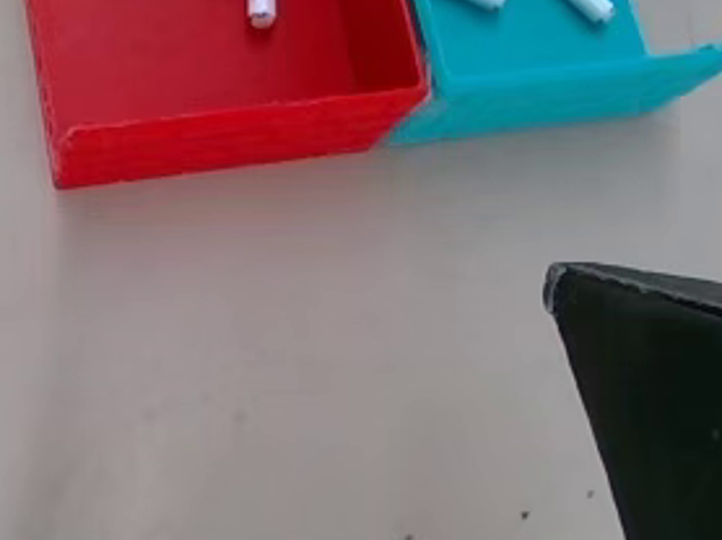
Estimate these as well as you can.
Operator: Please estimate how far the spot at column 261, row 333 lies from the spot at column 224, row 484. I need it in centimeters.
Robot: Around 3.2 cm.
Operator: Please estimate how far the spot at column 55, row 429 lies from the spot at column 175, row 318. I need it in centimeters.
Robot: Around 3.3 cm.
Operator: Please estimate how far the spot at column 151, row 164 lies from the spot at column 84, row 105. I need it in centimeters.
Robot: Around 2.1 cm.
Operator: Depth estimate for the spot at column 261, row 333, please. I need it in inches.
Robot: Around 8.5 in.
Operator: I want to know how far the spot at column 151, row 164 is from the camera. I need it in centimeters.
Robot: Around 20.7 cm.
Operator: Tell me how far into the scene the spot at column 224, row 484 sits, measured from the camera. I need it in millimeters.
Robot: Around 207 mm.
